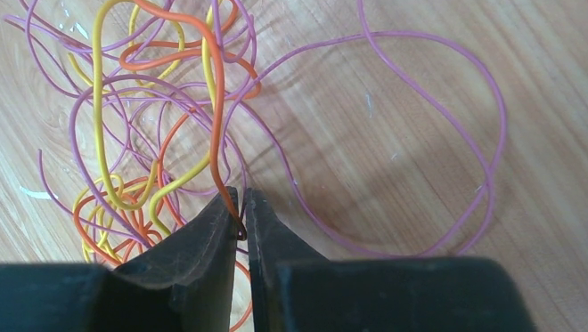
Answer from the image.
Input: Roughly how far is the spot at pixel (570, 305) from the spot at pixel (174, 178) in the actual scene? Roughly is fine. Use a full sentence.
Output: From the spot at pixel (570, 305) to the spot at pixel (174, 178) it is 0.15 m.
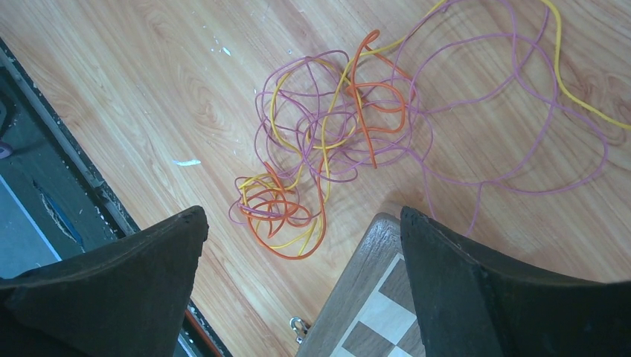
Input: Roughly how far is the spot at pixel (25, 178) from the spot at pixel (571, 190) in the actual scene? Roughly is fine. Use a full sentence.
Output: From the spot at pixel (25, 178) to the spot at pixel (571, 190) it is 0.55 m.
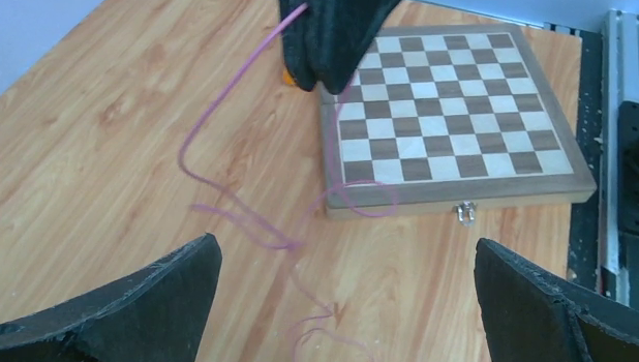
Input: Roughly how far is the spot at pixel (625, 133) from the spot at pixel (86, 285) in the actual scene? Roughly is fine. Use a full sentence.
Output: From the spot at pixel (625, 133) to the spot at pixel (86, 285) it is 0.62 m.
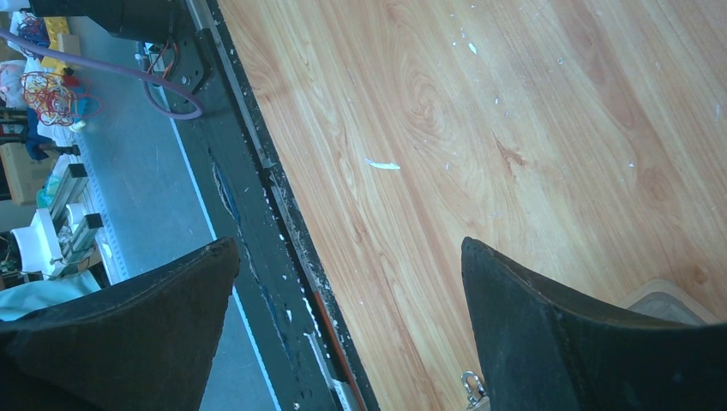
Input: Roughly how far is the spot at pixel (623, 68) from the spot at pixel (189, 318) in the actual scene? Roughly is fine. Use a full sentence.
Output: From the spot at pixel (623, 68) to the spot at pixel (189, 318) it is 0.23 m.
